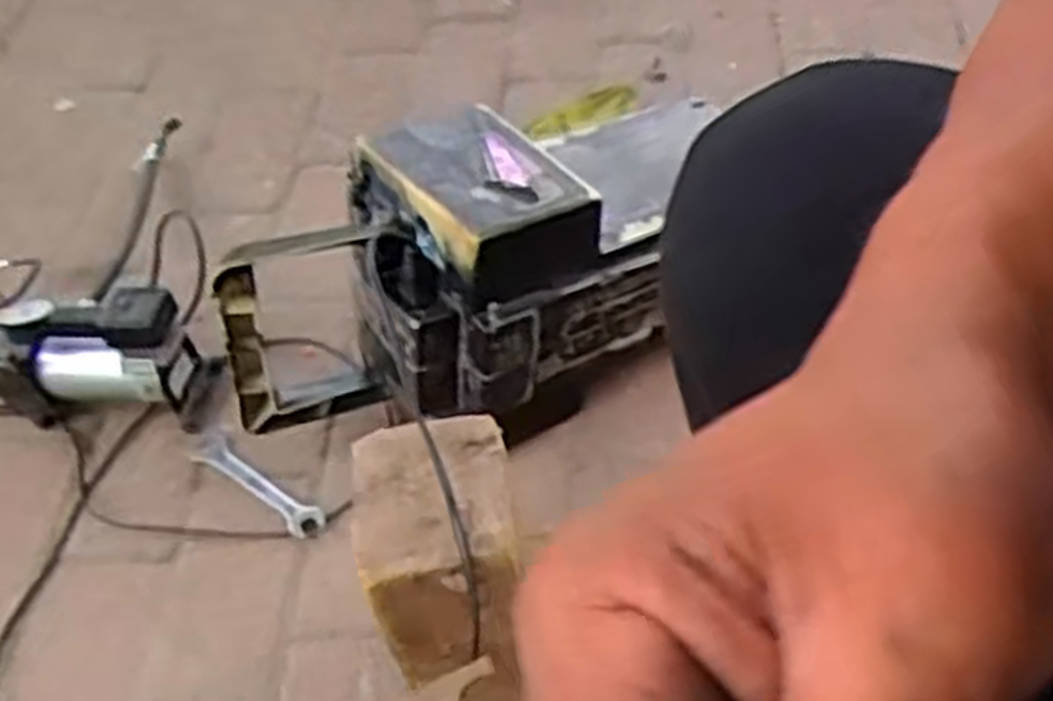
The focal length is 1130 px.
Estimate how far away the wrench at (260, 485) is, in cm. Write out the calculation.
Edge pixels: (198, 441), (320, 531)
True size across the view ~ 11.9 cm
Size in pixels = sqrt((320 - 198)**2 + (531 - 441)**2) = 152 px
Depth = focal length * true size / size in pixels = 1130 * 11.9 / 152 = 88.5 cm
